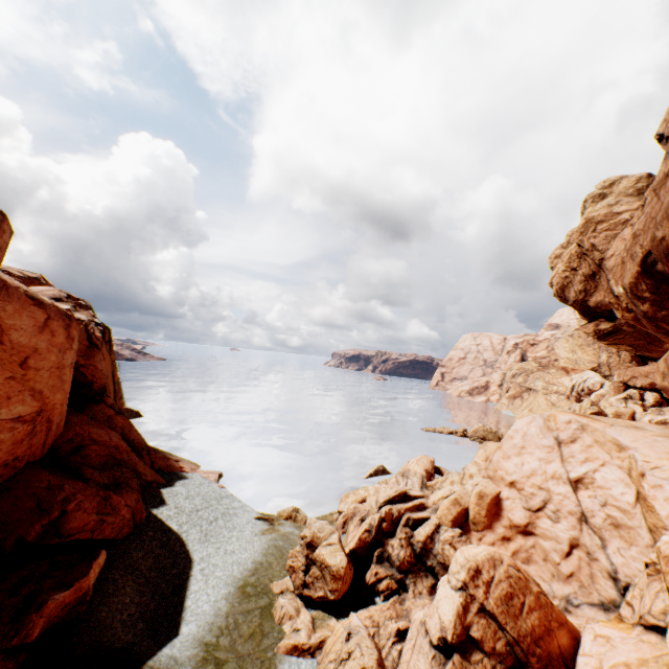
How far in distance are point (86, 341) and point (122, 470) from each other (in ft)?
44.3

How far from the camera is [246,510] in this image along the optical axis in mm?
24953

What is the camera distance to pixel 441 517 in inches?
688

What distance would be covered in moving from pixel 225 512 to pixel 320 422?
1395 inches

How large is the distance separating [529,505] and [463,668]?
7.59 metres

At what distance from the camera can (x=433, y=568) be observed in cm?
1639

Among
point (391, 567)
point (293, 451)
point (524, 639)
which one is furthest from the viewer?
point (293, 451)

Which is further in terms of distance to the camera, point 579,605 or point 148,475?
point 148,475

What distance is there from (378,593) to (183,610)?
29.0ft

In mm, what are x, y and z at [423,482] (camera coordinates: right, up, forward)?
(5753, -9521, 21531)

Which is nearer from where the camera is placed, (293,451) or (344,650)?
(344,650)

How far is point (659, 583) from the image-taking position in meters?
10.1

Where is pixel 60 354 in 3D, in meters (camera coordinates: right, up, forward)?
(-16.14, -1.20, 19.67)

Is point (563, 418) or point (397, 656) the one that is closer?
point (397, 656)

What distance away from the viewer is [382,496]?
771 inches

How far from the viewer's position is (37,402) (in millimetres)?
17766

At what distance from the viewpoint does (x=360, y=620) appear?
13.7m

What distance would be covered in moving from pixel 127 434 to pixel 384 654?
24.8 meters

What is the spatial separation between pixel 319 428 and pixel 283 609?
39.8 meters

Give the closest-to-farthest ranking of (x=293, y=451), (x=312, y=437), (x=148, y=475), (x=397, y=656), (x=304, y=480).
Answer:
(x=397, y=656) < (x=148, y=475) < (x=304, y=480) < (x=293, y=451) < (x=312, y=437)

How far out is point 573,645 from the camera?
34.7 feet

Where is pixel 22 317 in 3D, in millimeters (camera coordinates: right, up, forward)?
(-16208, 896, 17375)

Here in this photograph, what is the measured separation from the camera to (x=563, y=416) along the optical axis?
15484 mm
